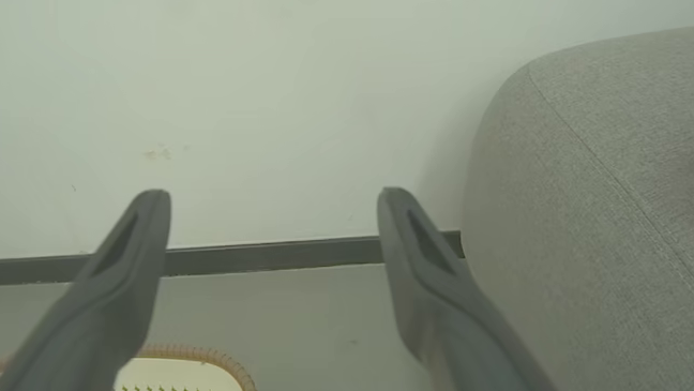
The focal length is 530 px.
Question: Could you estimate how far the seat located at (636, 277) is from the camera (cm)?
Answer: 30.0 centimetres.

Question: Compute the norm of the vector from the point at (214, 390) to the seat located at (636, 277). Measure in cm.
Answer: 36.4 centimetres.

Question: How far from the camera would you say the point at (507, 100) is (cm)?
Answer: 50.6 centimetres.

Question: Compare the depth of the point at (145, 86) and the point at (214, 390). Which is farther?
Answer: The point at (145, 86).

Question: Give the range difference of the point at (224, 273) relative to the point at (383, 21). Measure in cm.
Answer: 20.3 centimetres.

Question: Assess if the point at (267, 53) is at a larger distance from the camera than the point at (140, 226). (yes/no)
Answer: Yes.

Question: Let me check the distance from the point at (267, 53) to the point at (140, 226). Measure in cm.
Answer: 51.3 centimetres.

